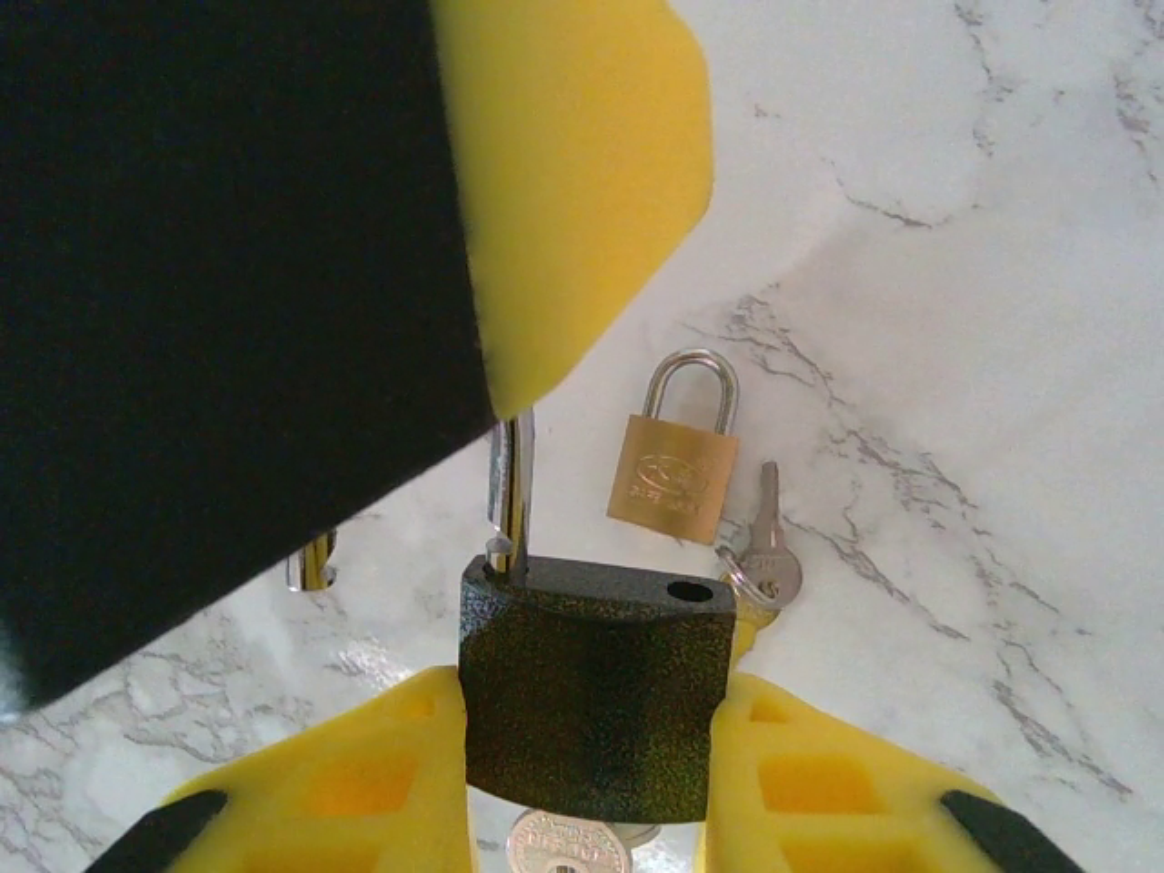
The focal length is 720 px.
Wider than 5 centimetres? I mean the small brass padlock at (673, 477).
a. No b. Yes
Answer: a. No
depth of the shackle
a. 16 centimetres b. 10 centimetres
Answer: a. 16 centimetres
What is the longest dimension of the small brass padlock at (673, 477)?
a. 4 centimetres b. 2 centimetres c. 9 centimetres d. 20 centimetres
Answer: a. 4 centimetres
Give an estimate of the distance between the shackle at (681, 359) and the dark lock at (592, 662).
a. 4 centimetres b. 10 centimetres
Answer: b. 10 centimetres
